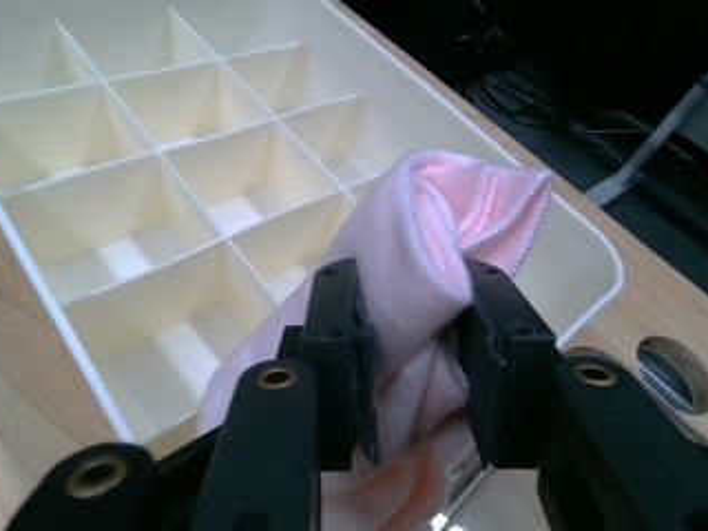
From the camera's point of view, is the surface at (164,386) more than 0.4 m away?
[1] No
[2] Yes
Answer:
[1] No
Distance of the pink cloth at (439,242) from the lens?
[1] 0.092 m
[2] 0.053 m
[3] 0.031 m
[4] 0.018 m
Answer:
[1] 0.092 m
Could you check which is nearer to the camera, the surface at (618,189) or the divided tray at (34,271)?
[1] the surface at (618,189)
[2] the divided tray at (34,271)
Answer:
[2] the divided tray at (34,271)
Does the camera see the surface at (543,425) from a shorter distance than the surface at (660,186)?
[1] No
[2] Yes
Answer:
[2] Yes
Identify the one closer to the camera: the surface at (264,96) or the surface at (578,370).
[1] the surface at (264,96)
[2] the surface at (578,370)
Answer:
[2] the surface at (578,370)
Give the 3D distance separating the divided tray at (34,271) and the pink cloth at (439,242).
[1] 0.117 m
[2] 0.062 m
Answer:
[1] 0.117 m
